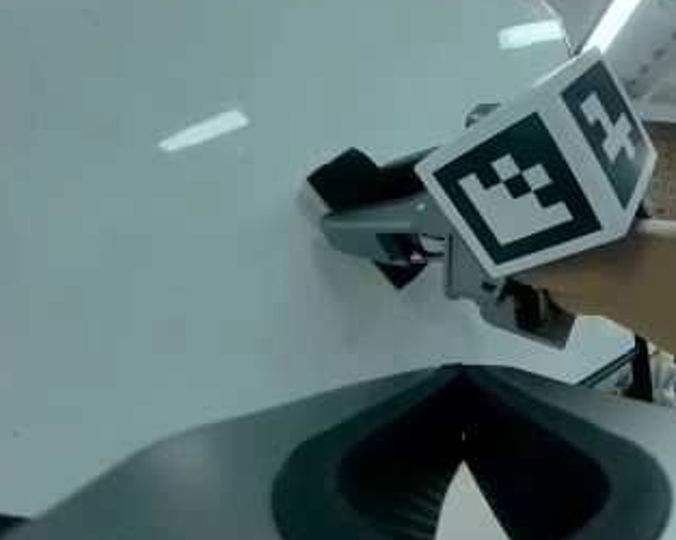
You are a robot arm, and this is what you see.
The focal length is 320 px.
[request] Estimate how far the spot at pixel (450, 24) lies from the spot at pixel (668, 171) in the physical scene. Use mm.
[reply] ~3591 mm
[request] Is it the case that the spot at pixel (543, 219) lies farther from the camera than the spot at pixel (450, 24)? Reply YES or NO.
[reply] NO
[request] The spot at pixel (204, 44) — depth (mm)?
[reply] ~244 mm
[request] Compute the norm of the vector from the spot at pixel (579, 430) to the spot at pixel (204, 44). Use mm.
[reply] ~335 mm
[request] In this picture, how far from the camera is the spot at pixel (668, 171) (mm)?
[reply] ~2056 mm
